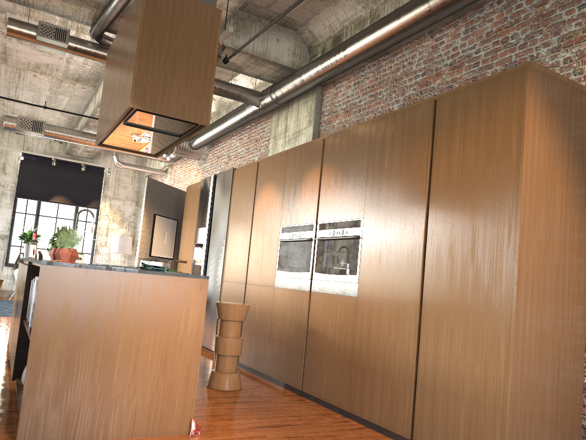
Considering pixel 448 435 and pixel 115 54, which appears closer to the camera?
pixel 448 435

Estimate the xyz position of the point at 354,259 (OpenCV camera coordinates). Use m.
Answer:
(0.63, 0.24, 5.18)

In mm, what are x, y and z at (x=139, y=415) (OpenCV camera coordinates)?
(-1160, 1353, 3845)

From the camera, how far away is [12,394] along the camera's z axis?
471 centimetres

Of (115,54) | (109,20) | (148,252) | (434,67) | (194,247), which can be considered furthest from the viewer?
(148,252)

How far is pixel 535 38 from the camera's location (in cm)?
472

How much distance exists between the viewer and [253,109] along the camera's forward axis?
29.5 ft

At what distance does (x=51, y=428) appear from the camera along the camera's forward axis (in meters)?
3.54

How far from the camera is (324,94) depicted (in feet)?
25.8

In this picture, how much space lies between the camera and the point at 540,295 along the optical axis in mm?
3663

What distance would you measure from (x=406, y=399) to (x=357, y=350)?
0.77 metres

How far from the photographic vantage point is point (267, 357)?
6.51 meters

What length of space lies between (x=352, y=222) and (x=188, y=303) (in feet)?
6.65

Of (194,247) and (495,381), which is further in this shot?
(194,247)

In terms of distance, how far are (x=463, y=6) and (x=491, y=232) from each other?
8.75 feet

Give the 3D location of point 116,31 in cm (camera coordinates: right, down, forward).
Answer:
(-258, -299, 742)

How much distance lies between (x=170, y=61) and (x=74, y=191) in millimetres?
13758

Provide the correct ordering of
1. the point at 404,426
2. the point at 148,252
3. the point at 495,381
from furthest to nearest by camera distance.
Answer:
the point at 148,252
the point at 404,426
the point at 495,381

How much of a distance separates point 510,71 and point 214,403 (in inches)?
157

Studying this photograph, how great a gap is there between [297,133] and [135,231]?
35.3 feet

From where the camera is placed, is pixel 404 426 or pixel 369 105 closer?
pixel 404 426

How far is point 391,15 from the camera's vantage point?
19.1ft

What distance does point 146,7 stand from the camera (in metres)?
4.03
